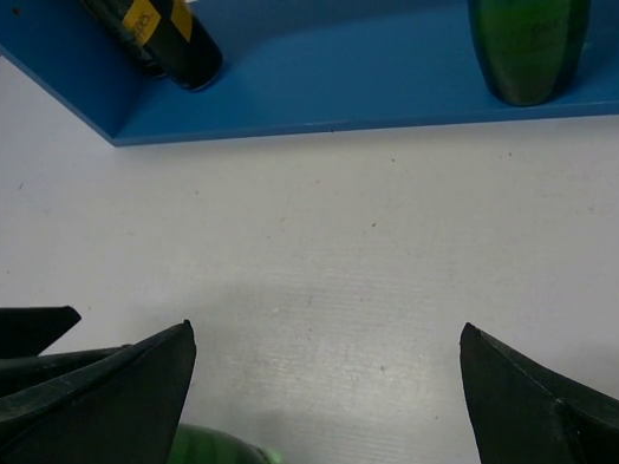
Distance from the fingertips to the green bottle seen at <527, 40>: 230 mm.
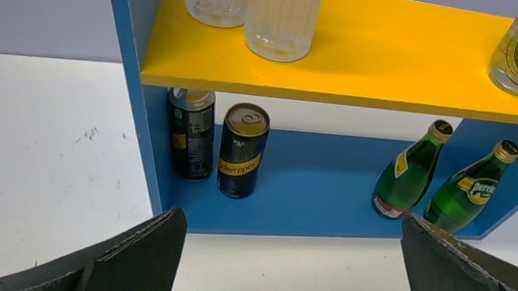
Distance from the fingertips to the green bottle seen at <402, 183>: 409 mm.
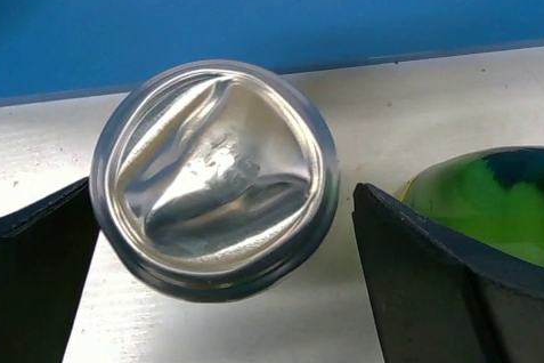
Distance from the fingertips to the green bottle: 94 mm.
